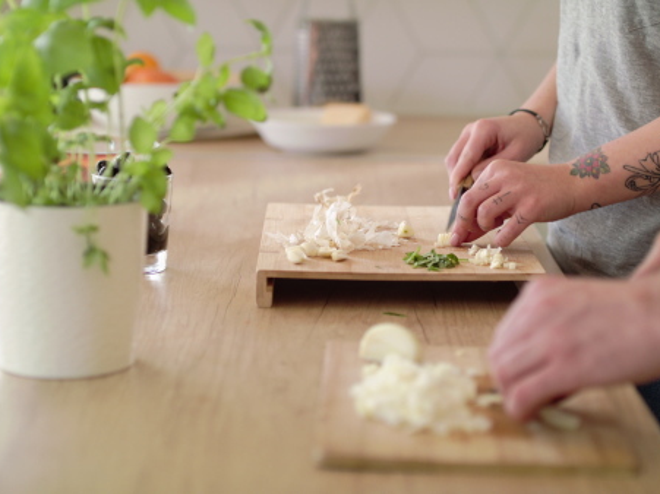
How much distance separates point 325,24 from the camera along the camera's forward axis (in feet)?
8.77

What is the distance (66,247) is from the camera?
0.89 metres

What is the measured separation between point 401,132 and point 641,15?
54.2 inches

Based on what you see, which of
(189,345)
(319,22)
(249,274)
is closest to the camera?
(189,345)

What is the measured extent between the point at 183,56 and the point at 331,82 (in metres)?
0.58

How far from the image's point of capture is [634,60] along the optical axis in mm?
1358

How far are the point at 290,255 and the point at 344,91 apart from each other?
1.61 metres

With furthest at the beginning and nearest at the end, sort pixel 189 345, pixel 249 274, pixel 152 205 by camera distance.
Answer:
1. pixel 249 274
2. pixel 189 345
3. pixel 152 205

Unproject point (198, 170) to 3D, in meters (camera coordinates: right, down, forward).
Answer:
(-0.27, -0.16, 2.06)

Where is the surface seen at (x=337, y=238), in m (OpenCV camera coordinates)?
(0.01, -0.01, 1.23)

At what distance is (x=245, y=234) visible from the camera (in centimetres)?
154

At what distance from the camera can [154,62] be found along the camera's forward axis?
8.08ft

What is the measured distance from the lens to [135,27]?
3046 millimetres

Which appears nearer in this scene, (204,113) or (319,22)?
(204,113)

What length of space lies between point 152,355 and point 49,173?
224 millimetres

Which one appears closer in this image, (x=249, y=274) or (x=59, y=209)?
(x=59, y=209)

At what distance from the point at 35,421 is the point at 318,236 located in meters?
0.50

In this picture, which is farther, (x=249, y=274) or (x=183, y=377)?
(x=249, y=274)

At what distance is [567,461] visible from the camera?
0.76m

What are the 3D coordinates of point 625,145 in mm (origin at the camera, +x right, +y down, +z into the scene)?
(382, -132, 1270)

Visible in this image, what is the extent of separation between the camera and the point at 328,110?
240 centimetres

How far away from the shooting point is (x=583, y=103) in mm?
1479

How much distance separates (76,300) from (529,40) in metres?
2.40
